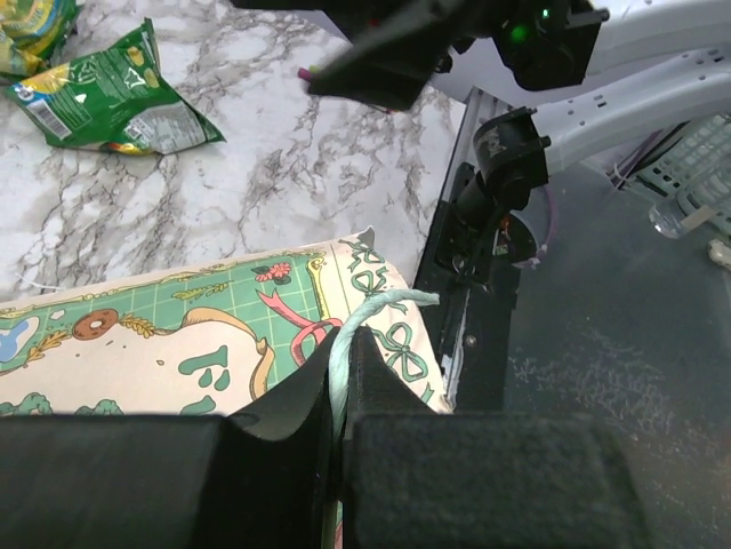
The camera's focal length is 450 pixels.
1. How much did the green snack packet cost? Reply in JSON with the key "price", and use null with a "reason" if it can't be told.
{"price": null, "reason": "The photo doesn't show what the packet cost."}
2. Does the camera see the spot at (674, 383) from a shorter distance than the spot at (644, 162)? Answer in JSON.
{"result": true}
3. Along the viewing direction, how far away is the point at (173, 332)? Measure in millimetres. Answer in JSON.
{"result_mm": 205}
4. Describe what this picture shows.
A black gripper holds a pale green cord-like strip above an illustrated sheet on a marble-patterned table, with shiny snack packets and parts of white robot arms nearby.
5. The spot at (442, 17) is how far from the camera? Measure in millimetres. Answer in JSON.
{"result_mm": 247}
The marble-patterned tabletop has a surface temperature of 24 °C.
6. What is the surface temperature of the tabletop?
24 °C
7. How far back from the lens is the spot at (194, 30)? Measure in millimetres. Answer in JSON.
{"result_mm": 603}
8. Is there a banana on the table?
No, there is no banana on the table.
